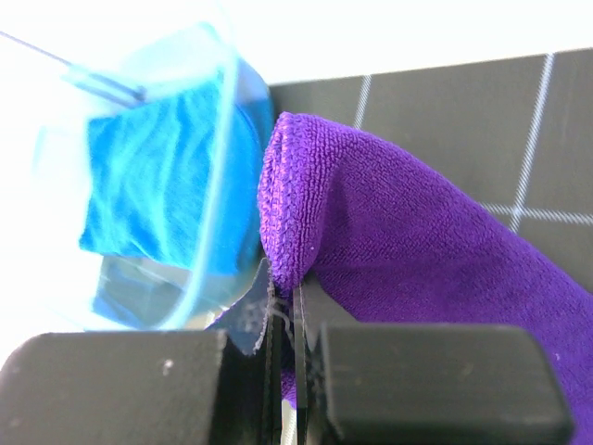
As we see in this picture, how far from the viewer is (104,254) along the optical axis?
0.419 metres

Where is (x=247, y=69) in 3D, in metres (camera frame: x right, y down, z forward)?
(-0.036, -0.112, 0.262)

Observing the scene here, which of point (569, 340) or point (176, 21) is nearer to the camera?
point (569, 340)

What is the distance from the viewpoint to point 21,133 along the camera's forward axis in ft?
1.400

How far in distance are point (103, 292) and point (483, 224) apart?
44.2 centimetres

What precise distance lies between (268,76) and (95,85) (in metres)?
0.274

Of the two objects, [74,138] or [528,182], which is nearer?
[528,182]

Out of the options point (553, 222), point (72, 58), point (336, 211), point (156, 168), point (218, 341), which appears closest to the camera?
point (218, 341)

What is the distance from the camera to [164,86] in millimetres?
401

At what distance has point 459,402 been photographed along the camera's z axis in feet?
0.099

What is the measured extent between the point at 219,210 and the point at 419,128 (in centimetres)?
13.1

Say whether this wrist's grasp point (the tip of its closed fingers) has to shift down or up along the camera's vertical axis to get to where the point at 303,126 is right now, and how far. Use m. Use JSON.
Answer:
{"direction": "up", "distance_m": 0.052}

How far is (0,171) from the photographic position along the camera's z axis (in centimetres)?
41.7

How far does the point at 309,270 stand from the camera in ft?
0.421

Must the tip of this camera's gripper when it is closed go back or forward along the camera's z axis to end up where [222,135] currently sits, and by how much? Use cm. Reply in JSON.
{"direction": "forward", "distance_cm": 7.0}

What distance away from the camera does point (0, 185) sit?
0.418 metres

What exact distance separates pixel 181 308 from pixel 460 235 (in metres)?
0.162

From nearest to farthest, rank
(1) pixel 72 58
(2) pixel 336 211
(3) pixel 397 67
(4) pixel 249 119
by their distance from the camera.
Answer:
(2) pixel 336 211 < (3) pixel 397 67 < (4) pixel 249 119 < (1) pixel 72 58

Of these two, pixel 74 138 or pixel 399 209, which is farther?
pixel 74 138

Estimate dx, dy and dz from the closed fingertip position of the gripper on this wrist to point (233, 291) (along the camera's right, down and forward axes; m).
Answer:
(-0.046, 0.034, 0.136)

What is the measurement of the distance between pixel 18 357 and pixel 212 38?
0.259m

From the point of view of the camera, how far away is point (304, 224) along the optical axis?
4.58 inches

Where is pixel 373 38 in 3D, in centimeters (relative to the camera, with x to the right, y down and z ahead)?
(5.1, -12.5, 24.2)

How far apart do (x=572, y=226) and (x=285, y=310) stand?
145mm

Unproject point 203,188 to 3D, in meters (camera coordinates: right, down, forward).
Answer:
(-0.082, -0.031, 0.316)

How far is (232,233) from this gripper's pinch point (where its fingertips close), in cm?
11.4

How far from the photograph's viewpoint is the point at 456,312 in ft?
0.469
